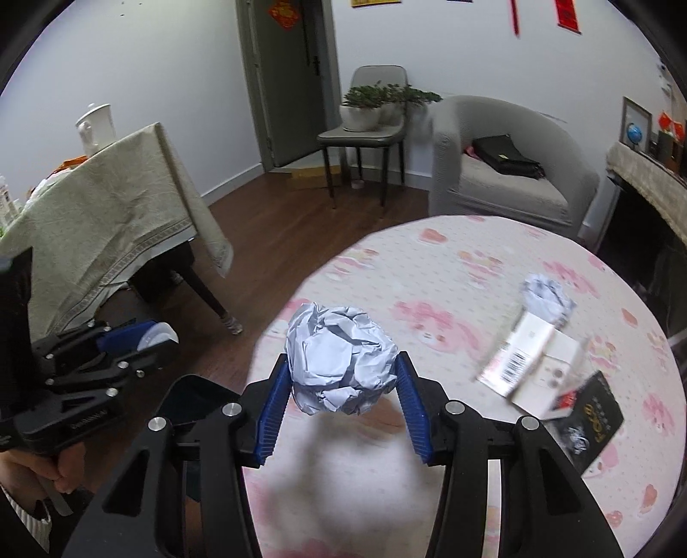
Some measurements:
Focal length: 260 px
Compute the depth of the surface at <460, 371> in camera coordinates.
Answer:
0.174 m
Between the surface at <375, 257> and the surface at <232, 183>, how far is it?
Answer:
2.094 m
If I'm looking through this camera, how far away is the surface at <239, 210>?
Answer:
1.645 m
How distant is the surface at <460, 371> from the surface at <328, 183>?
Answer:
1.397 m
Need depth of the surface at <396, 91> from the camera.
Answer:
1.064 m
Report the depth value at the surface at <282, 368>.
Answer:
0.106 m
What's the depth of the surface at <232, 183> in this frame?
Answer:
1.935 m
